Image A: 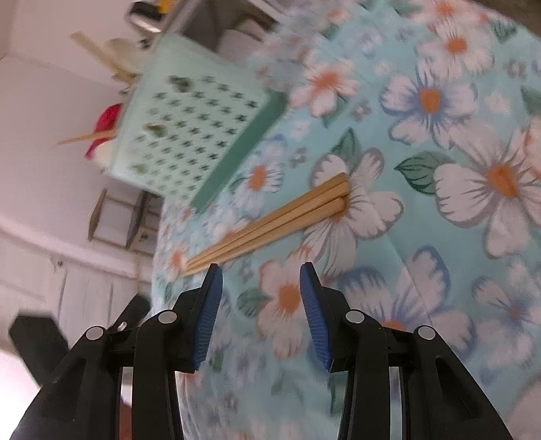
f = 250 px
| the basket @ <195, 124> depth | 22 centimetres |
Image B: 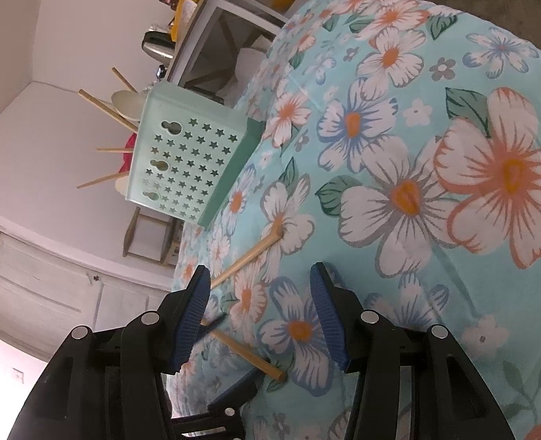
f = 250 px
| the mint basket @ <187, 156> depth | 27 centimetres |
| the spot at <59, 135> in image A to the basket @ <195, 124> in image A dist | 207 centimetres |
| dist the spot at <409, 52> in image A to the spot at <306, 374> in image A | 22 centimetres |
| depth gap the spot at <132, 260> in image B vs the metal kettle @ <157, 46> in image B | 75 centimetres |
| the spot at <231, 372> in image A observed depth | 16 centimetres |
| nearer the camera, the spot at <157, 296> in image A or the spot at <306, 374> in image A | the spot at <306, 374> in image A |
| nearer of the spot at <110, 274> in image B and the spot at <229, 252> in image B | the spot at <229, 252> in image B |
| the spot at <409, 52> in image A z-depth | 12 centimetres |
